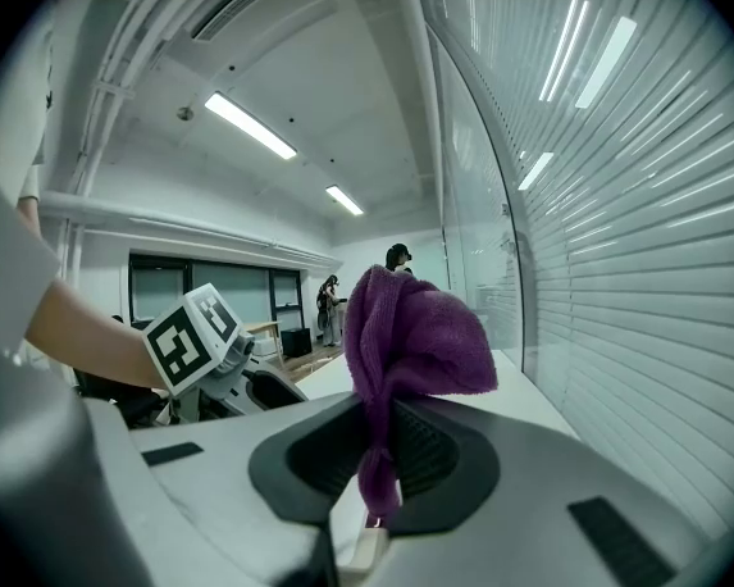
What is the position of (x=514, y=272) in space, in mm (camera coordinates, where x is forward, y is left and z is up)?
(452, -405, 59)

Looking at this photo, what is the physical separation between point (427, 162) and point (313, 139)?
210.6 cm

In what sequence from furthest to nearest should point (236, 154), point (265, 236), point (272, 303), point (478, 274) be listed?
1. point (272, 303)
2. point (265, 236)
3. point (236, 154)
4. point (478, 274)

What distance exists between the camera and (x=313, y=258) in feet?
14.223

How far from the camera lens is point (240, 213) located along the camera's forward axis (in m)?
2.805

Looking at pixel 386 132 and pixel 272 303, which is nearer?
pixel 386 132

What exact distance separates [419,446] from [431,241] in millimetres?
4722

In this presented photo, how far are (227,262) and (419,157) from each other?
3.843 metres

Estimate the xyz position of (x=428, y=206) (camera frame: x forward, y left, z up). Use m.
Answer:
(4.362, -1.487, 2.121)

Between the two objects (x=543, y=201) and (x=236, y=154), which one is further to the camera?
(x=236, y=154)

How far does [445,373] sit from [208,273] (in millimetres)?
3614

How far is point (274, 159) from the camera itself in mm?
2642

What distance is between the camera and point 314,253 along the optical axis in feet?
13.823

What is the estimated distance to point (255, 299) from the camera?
346.6cm

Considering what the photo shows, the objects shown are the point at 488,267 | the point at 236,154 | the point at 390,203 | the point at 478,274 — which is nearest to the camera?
the point at 488,267

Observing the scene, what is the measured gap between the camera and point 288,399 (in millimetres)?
220

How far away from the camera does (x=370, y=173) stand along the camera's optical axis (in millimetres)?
3514

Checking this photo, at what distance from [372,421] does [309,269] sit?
4.813m

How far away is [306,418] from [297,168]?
3.862 meters

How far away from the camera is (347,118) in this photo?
217.4cm

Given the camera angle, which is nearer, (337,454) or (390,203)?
(337,454)

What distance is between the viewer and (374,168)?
11.048 feet

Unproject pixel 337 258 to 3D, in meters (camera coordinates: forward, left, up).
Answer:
(5.177, 0.802, 0.953)
